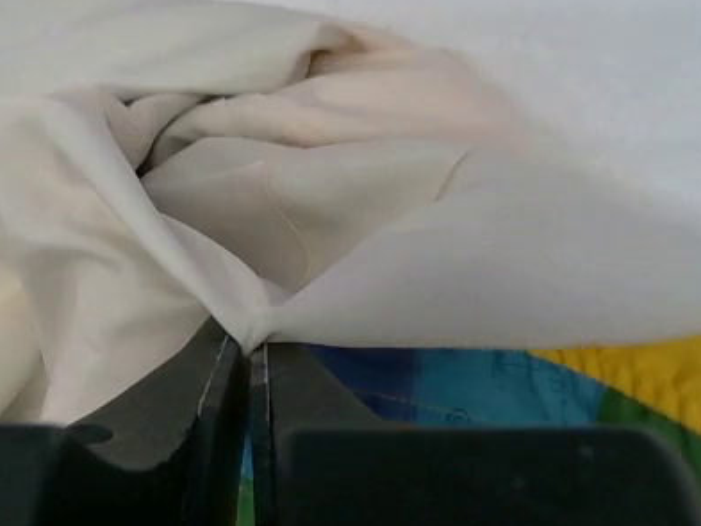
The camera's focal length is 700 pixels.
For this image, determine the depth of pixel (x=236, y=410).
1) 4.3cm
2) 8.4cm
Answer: 2
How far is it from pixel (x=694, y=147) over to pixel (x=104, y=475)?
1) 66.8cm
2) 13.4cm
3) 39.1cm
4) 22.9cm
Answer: 4
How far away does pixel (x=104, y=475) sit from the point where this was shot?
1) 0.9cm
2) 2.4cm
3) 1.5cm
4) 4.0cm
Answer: 4
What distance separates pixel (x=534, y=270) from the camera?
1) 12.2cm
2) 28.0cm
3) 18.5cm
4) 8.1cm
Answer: 3
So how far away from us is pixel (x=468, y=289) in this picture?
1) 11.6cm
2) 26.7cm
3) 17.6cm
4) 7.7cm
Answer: 3
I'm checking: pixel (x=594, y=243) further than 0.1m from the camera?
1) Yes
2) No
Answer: 1
